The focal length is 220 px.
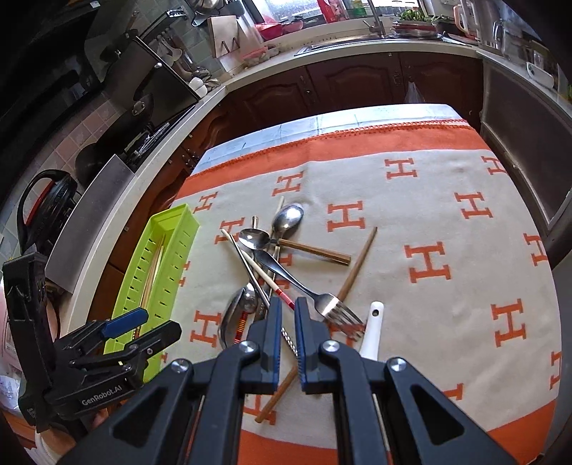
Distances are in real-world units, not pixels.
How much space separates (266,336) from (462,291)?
0.195m

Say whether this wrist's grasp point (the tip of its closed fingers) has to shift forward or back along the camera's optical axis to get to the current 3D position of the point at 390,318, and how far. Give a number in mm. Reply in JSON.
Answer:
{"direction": "forward", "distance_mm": 50}

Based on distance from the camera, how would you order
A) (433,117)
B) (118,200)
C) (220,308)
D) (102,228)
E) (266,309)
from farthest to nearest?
(118,200) → (102,228) → (433,117) → (220,308) → (266,309)

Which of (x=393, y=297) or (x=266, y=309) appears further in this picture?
(x=266, y=309)

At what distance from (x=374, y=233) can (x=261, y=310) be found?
152 millimetres

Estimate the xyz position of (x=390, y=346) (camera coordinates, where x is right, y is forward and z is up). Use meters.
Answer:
(0.093, 0.166, -0.090)

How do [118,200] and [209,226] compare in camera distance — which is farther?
[118,200]

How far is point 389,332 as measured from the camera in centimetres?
17.4

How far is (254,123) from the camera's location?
88.6cm

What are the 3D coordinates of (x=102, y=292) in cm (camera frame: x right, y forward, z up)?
(-40.6, 34.8, -10.0)

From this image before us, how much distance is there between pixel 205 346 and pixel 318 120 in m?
0.481

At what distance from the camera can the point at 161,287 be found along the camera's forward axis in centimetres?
27.4

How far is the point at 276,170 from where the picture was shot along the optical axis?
0.367 m

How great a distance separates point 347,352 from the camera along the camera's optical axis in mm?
75

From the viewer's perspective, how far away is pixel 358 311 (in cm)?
19.7

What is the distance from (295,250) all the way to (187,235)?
19.3 cm

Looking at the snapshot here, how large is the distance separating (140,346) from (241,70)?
1281mm

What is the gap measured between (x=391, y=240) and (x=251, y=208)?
0.695 feet

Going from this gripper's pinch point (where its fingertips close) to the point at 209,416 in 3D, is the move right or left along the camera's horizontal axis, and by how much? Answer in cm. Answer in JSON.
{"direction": "left", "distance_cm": 2.3}

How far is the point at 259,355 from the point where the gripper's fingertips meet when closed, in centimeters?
5.4

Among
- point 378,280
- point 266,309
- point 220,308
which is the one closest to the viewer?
point 378,280

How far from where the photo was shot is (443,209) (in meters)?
0.213

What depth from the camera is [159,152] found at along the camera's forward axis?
480 mm

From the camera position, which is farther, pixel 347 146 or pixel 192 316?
pixel 347 146

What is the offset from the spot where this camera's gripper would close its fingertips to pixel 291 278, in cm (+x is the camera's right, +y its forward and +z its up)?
(0.4, 10.3, 0.3)

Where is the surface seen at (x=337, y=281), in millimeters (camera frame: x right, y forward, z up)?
(53, 222, -37)

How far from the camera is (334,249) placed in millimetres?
243
